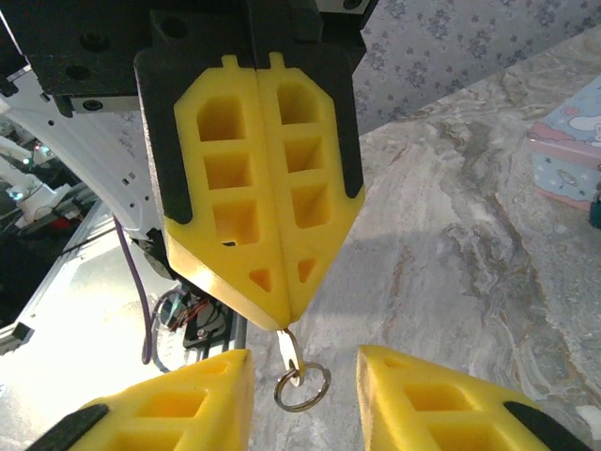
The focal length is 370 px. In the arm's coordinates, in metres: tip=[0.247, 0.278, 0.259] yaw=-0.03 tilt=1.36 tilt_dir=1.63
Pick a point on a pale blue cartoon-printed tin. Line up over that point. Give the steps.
Pale blue cartoon-printed tin: at (568, 163)
Where the gripper would land: (305, 364)
Gap right in the image ≈ 0.197 m
Gap up in the image ≈ 0.250 m
Image right, in the arm's axes = (cos(yaw), sin(yaw)) = (cos(-0.03), sin(-0.03)) = (1.000, -0.030)
Image up, in the arm's axes = (-sin(yaw), cos(yaw)) = (0.030, 1.000)
Move = gap right × image right + gap up × image up = 0.197 × (1.000, -0.030) + 0.250 × (0.030, 1.000) = (0.205, 0.244) m
Target = tip + move = (0.247, 0.278) + (0.205, 0.244) = (0.452, 0.522) m
Distance to move = √(0.205² + 0.244²) = 0.319 m
Lined up to begin with (within 0.02 m)? 0.319 ≥ 0.02, so no
